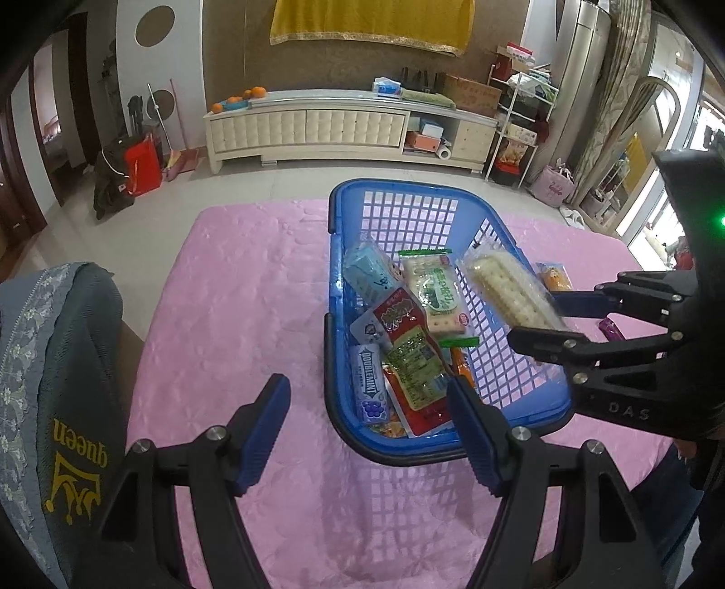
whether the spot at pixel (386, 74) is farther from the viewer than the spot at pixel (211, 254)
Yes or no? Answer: Yes
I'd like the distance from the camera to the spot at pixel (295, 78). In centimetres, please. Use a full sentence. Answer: Measured from the camera, the spot at pixel (295, 78) is 122.2 centimetres away.
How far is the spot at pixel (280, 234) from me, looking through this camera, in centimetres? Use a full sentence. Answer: The spot at pixel (280, 234) sits 39.0 centimetres from the camera.
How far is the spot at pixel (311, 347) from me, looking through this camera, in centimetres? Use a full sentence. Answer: The camera sees the spot at pixel (311, 347) at a depth of 28.7 centimetres.
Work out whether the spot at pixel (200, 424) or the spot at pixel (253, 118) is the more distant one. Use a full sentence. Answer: In this photo, of the spot at pixel (200, 424) and the spot at pixel (253, 118), the more distant one is the spot at pixel (253, 118).
